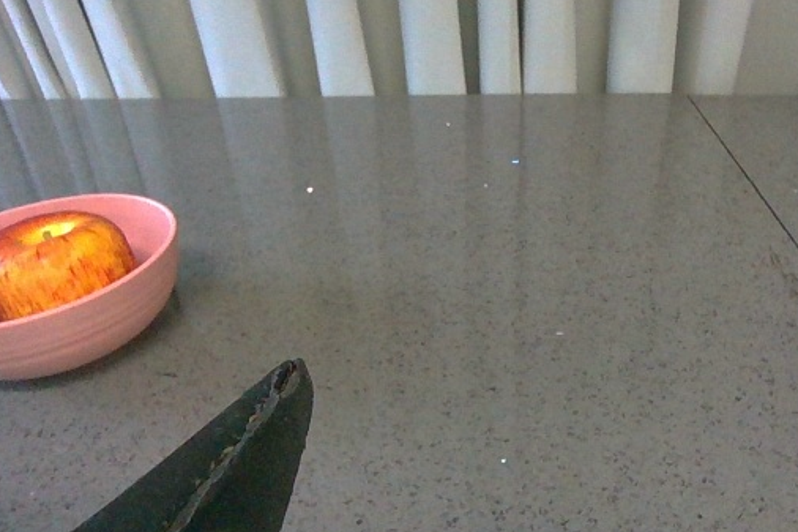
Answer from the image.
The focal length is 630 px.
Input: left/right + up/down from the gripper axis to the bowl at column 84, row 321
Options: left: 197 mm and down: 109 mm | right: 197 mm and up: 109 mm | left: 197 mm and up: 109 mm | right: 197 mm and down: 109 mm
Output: left: 197 mm and down: 109 mm
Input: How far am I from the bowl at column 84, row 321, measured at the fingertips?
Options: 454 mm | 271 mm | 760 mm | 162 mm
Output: 271 mm
